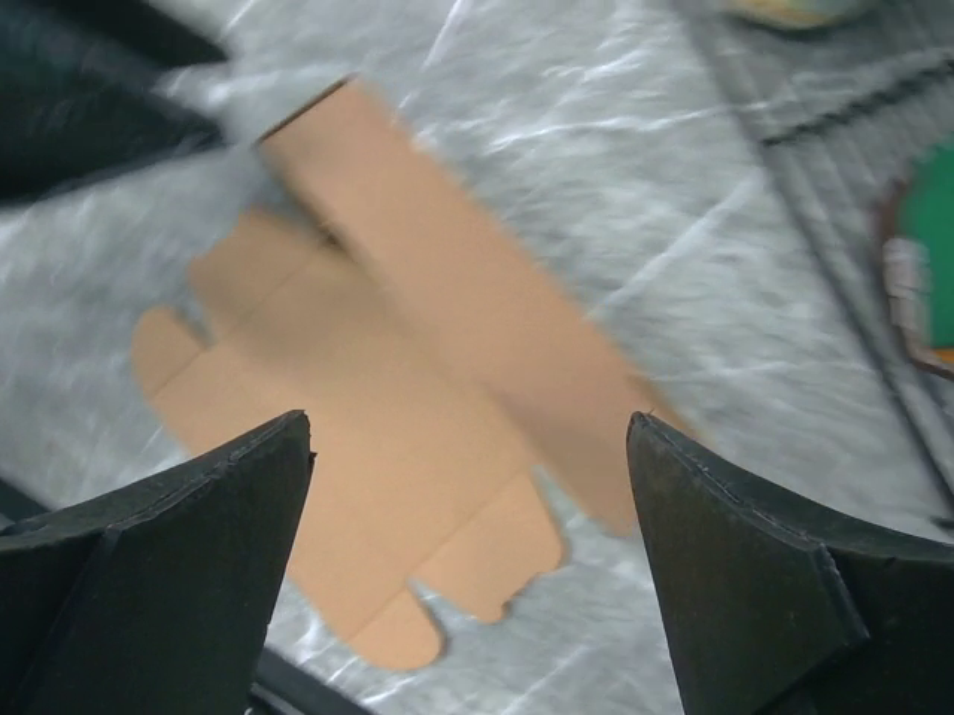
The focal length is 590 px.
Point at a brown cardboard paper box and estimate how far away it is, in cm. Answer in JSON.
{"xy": [392, 334], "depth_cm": 33.0}
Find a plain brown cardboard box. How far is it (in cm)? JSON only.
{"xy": [462, 279], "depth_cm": 23.0}
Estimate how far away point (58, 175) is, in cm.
18.8
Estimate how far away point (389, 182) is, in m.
0.240
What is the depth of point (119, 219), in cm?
35.8
